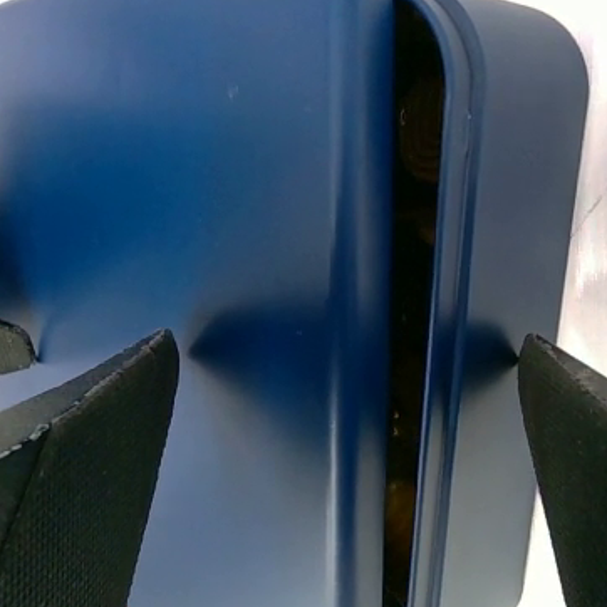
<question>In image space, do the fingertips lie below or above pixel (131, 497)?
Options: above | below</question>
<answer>above</answer>
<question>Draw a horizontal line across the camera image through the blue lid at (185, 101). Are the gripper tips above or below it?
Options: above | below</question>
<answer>below</answer>
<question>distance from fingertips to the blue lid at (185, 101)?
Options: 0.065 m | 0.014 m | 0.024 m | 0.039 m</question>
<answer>0.065 m</answer>
